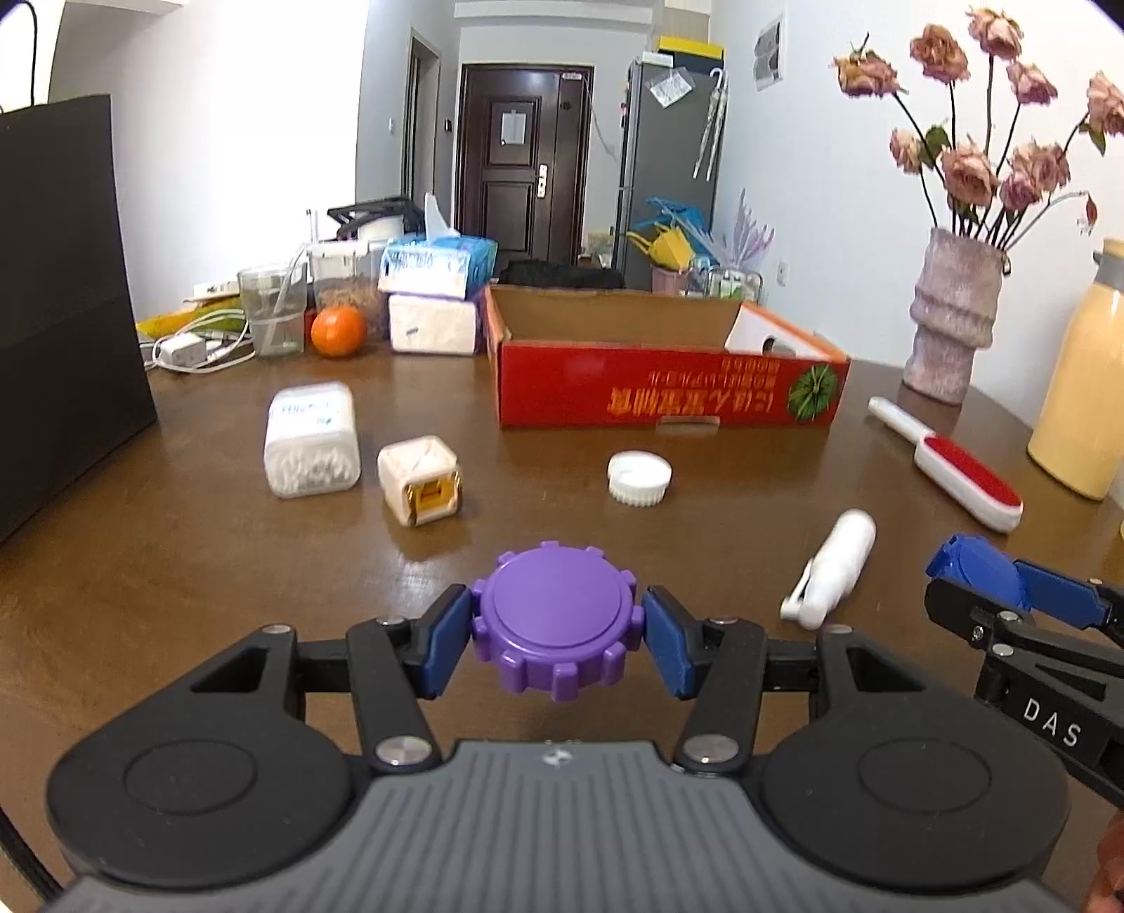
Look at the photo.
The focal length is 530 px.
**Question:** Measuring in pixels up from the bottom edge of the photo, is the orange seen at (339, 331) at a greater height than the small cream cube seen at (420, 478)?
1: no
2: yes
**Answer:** 2

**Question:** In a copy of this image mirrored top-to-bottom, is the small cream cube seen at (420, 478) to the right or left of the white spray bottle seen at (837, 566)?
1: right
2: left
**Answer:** 2

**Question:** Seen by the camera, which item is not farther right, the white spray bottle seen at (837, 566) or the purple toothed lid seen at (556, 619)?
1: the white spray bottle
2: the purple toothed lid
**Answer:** 2

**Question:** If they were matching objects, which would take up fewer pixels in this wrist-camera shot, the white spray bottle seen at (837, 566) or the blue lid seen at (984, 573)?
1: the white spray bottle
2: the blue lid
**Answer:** 1

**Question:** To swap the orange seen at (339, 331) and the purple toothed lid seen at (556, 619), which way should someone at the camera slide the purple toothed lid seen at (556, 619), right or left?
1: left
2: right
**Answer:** 1

